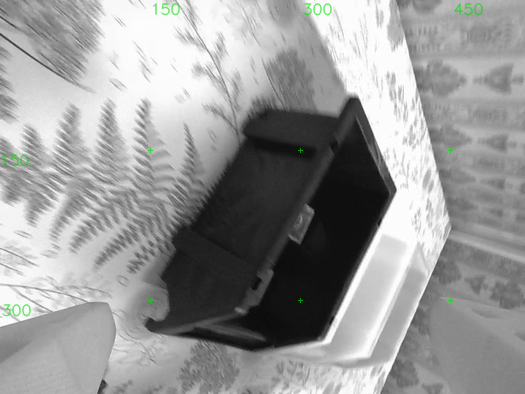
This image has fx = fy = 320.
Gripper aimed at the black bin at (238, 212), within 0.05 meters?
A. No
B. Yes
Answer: B
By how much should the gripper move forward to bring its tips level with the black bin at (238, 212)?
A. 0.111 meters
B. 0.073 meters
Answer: A
